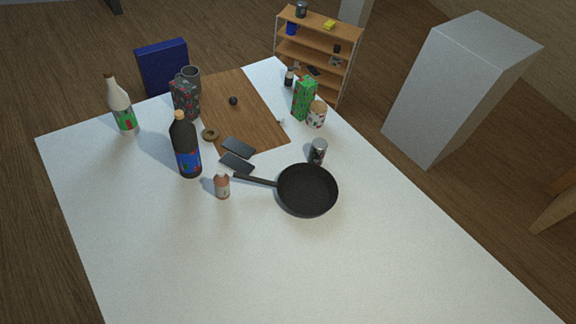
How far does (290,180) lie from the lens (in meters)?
1.277

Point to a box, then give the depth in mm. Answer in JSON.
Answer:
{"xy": [185, 98], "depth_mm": 1298}

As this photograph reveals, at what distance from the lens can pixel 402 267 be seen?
43.94 inches

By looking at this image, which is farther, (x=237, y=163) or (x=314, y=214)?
(x=237, y=163)

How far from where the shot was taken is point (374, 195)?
1.285 meters

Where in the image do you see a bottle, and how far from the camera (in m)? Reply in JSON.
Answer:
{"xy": [120, 106], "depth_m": 1.193}

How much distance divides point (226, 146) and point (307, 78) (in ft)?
1.489

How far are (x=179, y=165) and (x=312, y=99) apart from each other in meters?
0.635

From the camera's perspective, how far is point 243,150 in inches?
52.56

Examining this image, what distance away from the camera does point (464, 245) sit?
3.923ft

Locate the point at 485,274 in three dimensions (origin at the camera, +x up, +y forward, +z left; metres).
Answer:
(-0.397, 1.136, -0.699)

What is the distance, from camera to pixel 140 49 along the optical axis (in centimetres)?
241.2

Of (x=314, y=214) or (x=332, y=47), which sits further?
(x=332, y=47)

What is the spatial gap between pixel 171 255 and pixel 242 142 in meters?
0.537

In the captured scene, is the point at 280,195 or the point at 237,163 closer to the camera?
the point at 280,195

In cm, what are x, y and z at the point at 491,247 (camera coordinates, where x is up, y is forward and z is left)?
(-59.5, 223.3, -141.4)

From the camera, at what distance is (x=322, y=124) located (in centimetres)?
146.7

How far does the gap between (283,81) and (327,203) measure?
735 millimetres

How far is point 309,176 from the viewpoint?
1300 mm
